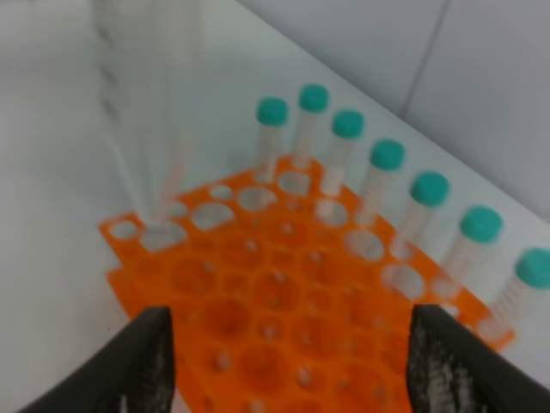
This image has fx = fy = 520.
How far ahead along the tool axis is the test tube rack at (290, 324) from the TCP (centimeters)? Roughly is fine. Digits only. 16
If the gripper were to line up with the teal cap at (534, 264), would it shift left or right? right
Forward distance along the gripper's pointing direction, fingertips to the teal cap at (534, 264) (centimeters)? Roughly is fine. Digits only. 14
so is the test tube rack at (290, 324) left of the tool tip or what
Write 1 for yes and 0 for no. 0
